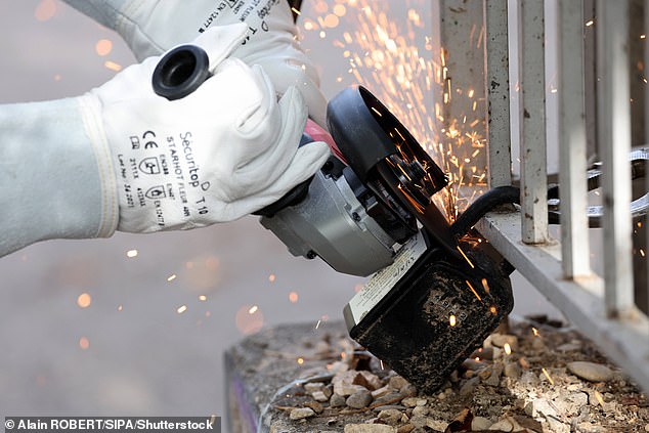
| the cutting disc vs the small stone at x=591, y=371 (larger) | The cutting disc. |
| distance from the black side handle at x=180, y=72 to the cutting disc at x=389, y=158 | 0.133 metres. |
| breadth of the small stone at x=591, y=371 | 0.012 metres. |
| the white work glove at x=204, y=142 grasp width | 0.119 metres. |
